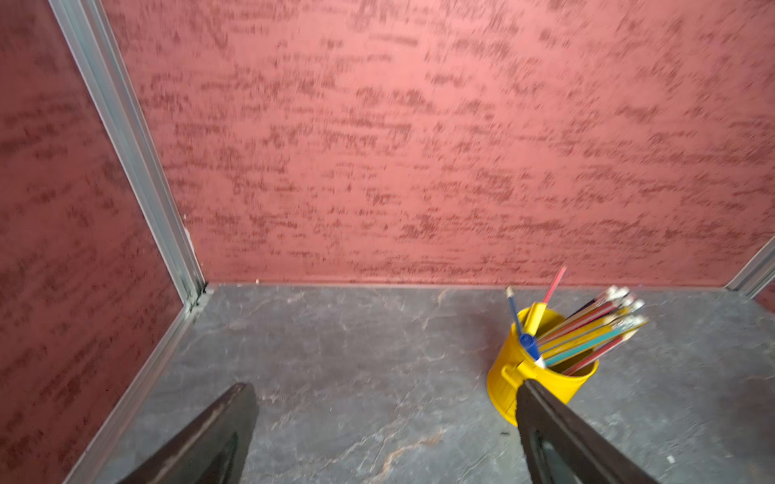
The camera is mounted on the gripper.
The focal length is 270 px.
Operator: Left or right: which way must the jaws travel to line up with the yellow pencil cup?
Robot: right
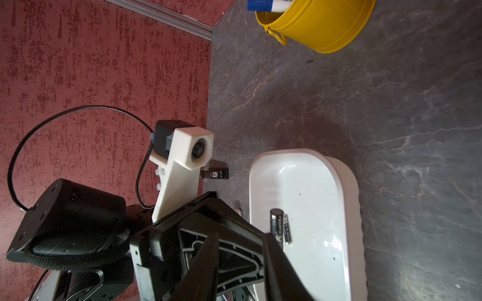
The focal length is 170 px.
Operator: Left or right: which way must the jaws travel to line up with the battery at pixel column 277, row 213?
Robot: right
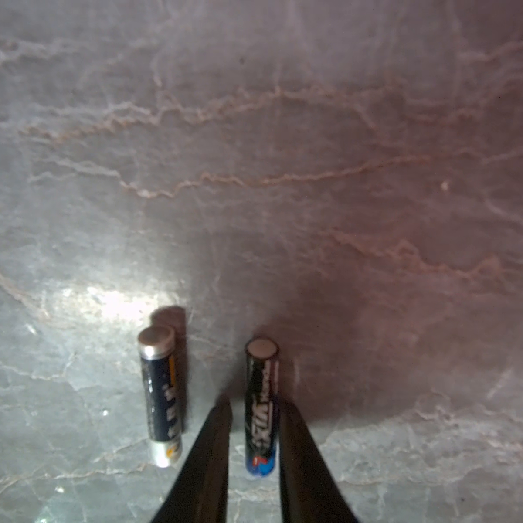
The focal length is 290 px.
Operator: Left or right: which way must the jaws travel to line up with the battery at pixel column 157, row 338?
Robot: left
